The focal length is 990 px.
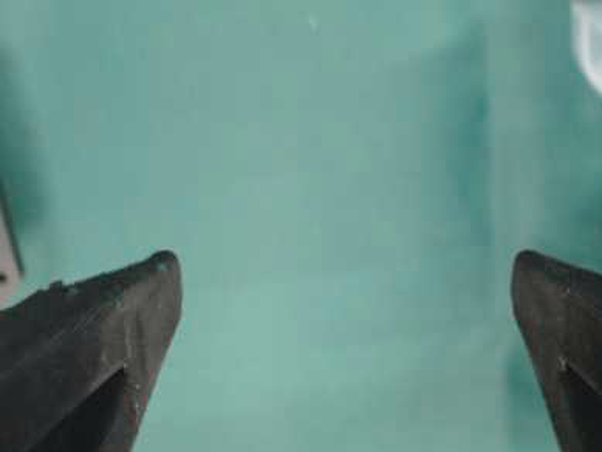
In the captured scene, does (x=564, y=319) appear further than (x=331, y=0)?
No

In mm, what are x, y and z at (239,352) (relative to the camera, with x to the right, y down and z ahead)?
(-26, 52, 409)

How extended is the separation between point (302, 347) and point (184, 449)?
0.072m

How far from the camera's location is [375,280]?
39.6 centimetres

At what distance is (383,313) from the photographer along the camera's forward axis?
40.2cm

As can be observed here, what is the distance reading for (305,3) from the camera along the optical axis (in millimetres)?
348

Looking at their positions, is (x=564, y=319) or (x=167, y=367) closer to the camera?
(x=564, y=319)

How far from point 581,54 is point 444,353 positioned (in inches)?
5.37

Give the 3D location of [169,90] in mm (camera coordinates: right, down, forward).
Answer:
(-48, -49, 360)

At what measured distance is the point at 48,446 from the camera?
137 millimetres

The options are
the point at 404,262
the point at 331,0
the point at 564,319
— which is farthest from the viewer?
the point at 404,262

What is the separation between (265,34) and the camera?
0.353 m

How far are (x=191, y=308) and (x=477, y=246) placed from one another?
0.385 ft

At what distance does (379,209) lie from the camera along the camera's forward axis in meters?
0.383

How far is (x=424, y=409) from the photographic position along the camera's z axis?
423 mm

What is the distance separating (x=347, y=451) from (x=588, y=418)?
1.005 ft

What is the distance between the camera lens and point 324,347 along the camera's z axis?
409 millimetres

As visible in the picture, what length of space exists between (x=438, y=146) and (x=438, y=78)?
27 mm

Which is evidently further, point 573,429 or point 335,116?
point 335,116

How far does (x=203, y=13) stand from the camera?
13.73 inches

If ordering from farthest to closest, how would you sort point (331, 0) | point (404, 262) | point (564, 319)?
1. point (404, 262)
2. point (331, 0)
3. point (564, 319)

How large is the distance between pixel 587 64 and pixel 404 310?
12.3cm

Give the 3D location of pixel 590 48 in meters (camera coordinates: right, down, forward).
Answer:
(0.100, -0.061, 0.337)
